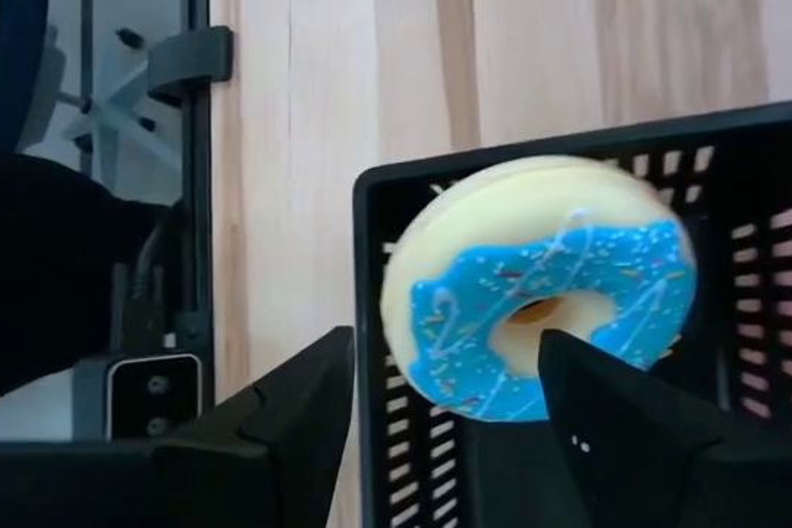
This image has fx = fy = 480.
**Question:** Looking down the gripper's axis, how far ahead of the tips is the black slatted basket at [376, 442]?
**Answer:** 1.5cm

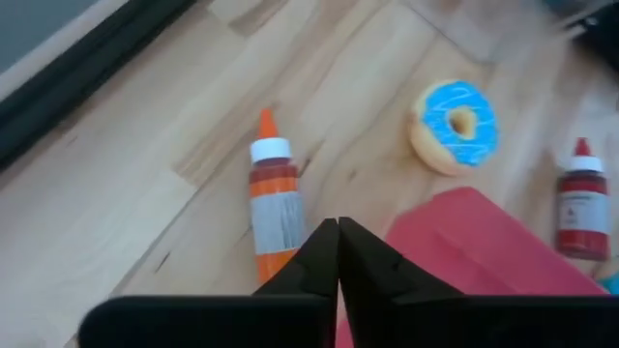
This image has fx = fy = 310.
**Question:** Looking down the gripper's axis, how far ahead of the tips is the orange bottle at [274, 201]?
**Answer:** 8.6cm

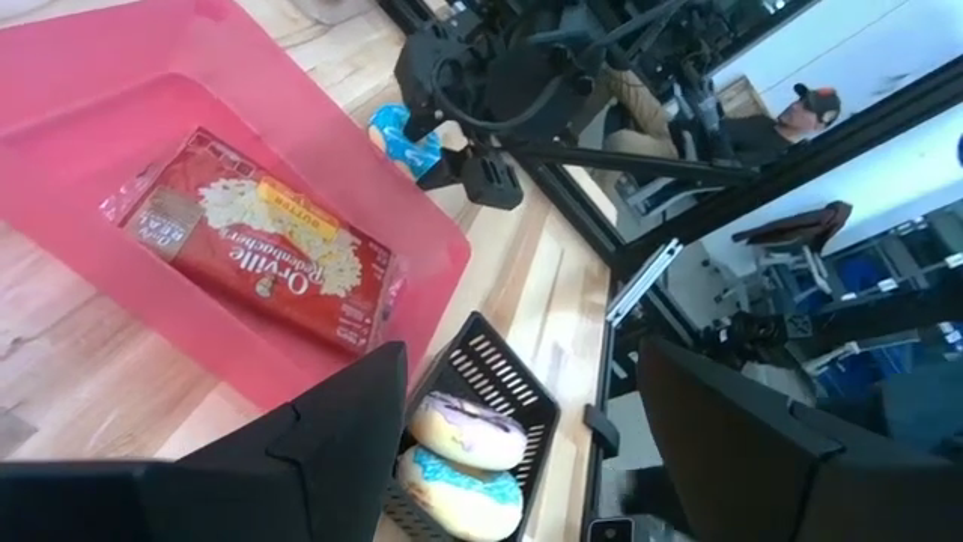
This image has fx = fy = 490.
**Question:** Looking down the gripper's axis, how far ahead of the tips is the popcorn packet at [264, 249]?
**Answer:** 20.4cm

